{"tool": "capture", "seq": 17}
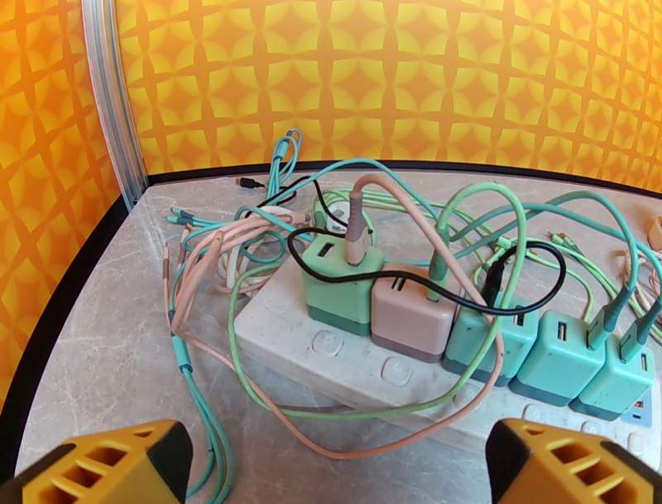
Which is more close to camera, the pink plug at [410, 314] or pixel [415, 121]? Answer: Should be the pink plug at [410, 314].
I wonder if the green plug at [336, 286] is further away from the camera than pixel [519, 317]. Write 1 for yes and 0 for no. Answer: 1
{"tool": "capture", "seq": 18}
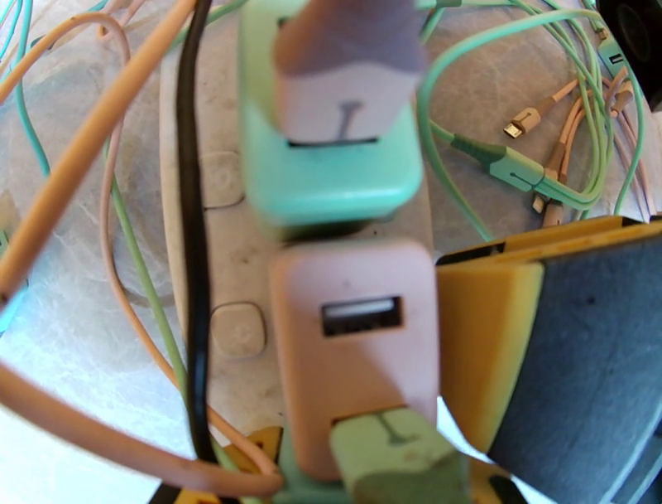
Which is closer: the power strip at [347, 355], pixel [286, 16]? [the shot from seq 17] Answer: Looks like the power strip at [347, 355].
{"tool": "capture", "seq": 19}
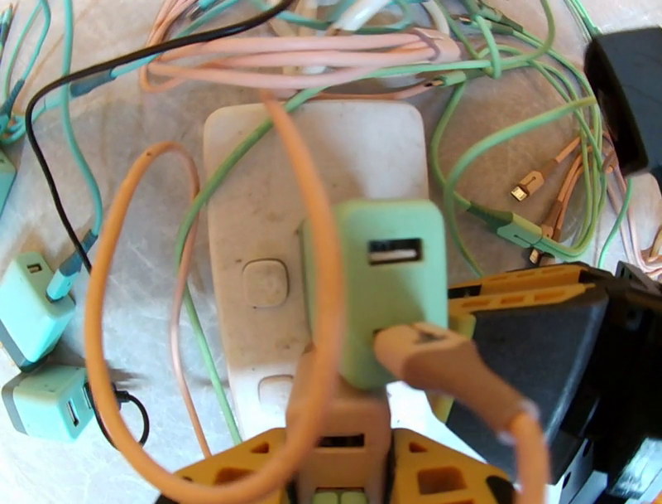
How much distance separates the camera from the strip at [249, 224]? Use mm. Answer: It's 111 mm away.
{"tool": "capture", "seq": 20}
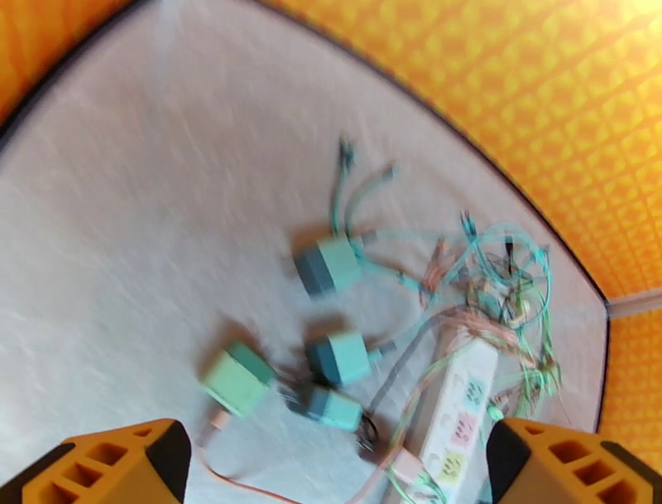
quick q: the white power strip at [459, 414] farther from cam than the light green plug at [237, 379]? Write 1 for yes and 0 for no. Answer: 1
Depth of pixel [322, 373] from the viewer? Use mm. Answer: Approximately 269 mm.
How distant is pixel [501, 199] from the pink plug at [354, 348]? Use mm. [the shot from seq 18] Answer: approx 108 mm
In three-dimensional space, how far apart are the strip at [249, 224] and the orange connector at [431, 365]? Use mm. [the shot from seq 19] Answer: Estimated: 76 mm.
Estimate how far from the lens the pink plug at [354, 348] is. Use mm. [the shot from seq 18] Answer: I'd say 60 mm.
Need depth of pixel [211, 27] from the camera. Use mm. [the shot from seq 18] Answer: 85 mm.
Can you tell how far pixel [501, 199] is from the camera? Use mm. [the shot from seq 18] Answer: Close to 133 mm.
